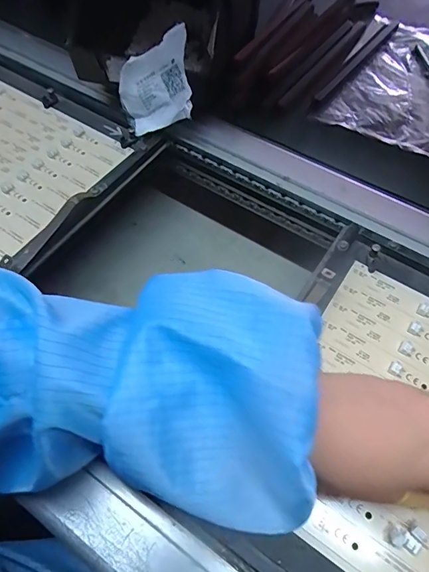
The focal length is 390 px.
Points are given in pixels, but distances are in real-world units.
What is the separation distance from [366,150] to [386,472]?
33.2cm

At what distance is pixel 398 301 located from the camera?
0.33 m

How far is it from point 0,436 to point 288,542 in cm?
18.5

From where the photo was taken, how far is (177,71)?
0.37m

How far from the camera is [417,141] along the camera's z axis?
1.364 ft

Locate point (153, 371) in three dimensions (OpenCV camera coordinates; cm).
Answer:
(-2.9, 4.0, 18.6)

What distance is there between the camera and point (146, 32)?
507 millimetres

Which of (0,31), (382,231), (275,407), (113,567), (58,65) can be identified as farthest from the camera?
(58,65)

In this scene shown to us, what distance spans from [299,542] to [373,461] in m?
0.09

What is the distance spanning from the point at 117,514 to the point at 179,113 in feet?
1.15

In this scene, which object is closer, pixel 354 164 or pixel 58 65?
pixel 354 164

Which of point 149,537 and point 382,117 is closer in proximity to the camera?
point 149,537

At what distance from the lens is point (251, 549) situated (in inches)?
9.52

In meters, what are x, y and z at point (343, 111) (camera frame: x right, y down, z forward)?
(0.145, -0.195, 0.441)

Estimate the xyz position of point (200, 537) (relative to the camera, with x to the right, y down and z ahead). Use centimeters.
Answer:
(-0.8, 15.6, 24.5)

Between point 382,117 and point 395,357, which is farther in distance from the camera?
point 382,117

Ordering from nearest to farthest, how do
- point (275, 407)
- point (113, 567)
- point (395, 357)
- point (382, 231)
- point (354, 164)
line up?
1. point (275, 407)
2. point (113, 567)
3. point (395, 357)
4. point (382, 231)
5. point (354, 164)

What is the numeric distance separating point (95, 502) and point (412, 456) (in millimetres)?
189

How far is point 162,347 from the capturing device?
0.19 metres

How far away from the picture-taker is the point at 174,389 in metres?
0.19

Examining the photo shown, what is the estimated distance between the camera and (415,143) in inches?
16.33

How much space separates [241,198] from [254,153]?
52 millimetres

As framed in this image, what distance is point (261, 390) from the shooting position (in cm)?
17.1
